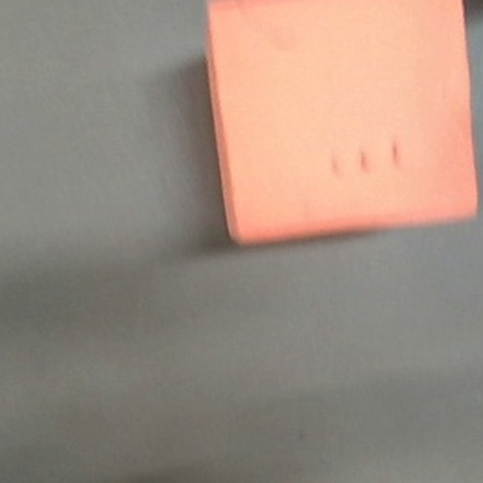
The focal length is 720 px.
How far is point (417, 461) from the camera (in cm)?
24.5
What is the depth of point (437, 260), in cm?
23.5
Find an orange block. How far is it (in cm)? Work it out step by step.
Position in the image: (338, 74)
Edge pixels: (214, 117), (468, 88)
Apparent size = sqrt((468 - 214)^2 + (117 - 88)^2) = 256 px
Real size ≈ 6.2 cm
Distance = focal length * real size / apparent size = 720 * 6.2 / 256 = 17.4 cm
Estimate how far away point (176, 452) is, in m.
0.25
